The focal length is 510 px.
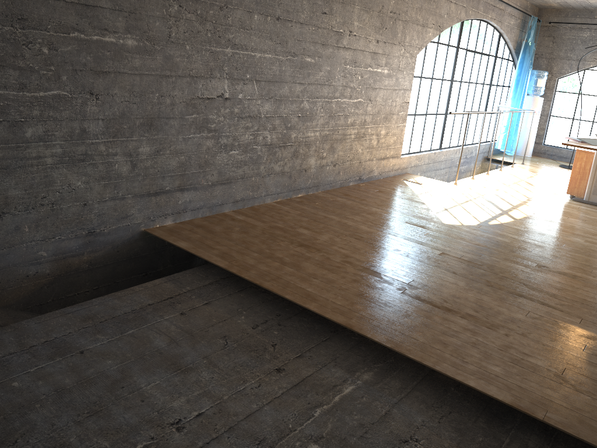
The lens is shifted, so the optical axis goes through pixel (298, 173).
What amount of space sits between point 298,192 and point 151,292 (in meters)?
2.10

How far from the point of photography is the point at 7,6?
7.94 ft

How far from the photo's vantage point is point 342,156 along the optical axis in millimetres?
5006

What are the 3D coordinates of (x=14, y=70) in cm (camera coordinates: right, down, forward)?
(-138, -50, 251)

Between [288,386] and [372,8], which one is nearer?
[288,386]

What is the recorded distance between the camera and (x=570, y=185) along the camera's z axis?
5794 mm

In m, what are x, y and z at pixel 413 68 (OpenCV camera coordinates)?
(1.28, -1.18, 5.74)

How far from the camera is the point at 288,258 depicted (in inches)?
123

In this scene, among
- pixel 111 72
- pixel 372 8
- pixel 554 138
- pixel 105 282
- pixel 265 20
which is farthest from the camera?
pixel 554 138

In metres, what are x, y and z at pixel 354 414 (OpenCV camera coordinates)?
(0.21, 0.89, 1.92)

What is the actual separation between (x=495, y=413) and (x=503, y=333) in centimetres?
55

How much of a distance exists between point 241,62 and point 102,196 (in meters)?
1.35

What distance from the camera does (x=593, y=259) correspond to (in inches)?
149

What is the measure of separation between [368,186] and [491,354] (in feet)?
10.0

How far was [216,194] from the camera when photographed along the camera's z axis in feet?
12.4

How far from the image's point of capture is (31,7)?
2.50 meters

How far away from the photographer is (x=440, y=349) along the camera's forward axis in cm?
229

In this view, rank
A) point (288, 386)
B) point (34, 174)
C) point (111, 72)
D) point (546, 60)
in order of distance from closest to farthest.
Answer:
point (288, 386) → point (34, 174) → point (111, 72) → point (546, 60)

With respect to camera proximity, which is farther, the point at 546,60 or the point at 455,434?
the point at 546,60

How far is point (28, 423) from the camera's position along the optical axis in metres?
1.69

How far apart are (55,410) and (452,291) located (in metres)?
2.08

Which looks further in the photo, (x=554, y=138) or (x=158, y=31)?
(x=554, y=138)

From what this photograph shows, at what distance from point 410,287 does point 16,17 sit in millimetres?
2460
